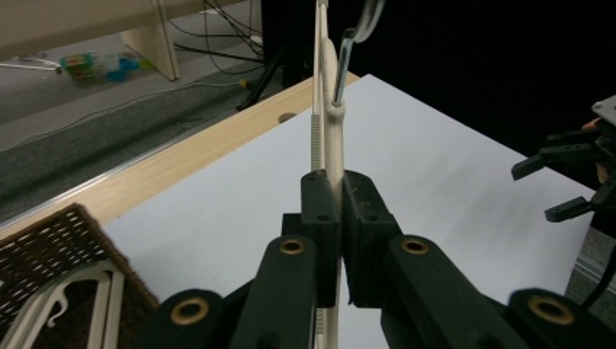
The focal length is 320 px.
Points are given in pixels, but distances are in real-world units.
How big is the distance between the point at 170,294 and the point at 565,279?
0.522m

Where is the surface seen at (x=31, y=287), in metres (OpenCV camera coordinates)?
(-0.279, 0.113, 0.315)

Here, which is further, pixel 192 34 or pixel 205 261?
pixel 192 34

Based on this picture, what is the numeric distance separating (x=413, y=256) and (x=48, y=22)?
1681mm

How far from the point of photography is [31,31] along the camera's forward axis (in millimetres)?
1214

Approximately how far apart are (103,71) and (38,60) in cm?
38.3

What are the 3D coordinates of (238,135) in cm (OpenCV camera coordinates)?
(-12.9, -7.2, 58.9)

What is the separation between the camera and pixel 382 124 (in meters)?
0.620

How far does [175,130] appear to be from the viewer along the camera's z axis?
4.855ft

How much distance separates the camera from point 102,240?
292mm

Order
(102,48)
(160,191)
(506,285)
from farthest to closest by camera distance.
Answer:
(102,48) > (160,191) > (506,285)

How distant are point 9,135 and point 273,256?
1.828m

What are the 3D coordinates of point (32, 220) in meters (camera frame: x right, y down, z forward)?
(-0.382, 0.063, 0.433)

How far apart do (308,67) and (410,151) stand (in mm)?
1171

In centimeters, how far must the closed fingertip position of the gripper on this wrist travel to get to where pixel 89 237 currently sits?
33.4

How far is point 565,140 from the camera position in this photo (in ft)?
1.289

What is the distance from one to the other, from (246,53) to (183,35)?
45.8 cm

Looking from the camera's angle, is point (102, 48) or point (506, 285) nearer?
point (506, 285)

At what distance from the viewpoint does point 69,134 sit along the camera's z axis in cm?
139.3

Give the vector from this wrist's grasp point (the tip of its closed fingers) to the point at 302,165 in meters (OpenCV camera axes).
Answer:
(-0.019, -0.024, 0.414)

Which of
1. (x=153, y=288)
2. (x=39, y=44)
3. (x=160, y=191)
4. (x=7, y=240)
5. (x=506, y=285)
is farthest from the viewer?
(x=39, y=44)

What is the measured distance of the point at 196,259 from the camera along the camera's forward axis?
40.1 centimetres

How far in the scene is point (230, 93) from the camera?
5.595 ft

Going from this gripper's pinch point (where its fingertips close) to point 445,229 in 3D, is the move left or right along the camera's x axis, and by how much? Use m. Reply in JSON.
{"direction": "right", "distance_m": 0.195}

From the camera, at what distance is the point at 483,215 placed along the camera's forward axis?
0.493 metres

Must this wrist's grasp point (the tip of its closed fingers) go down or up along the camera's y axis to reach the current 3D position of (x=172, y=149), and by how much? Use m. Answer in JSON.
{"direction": "up", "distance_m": 0.053}

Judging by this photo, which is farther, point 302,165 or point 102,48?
point 102,48
